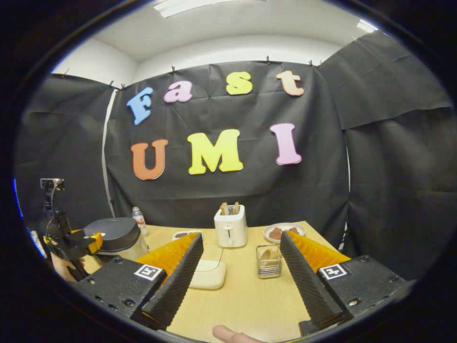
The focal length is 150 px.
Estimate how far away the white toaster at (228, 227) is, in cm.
61.5
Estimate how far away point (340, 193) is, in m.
0.887
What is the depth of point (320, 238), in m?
0.559
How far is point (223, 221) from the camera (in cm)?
58.9
